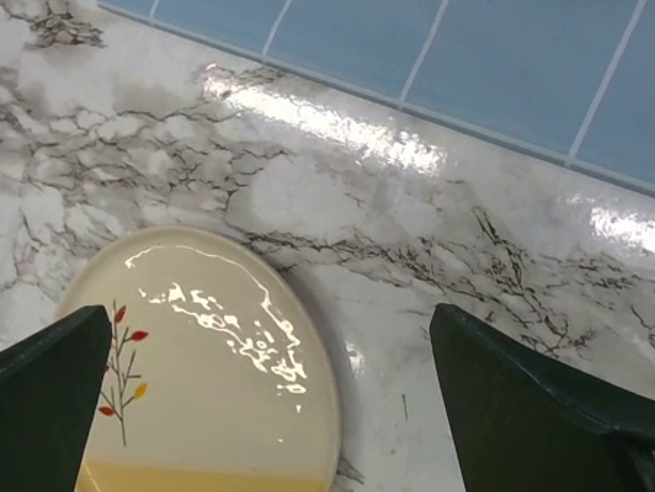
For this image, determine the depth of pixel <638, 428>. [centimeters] 7.1 cm.
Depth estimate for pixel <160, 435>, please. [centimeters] 34.5 cm.
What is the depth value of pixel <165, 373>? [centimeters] 34.2 cm.
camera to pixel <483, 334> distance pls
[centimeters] 11.9 cm.
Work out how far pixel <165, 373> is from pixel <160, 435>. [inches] 1.6 in.
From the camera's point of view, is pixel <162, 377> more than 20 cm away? Yes.
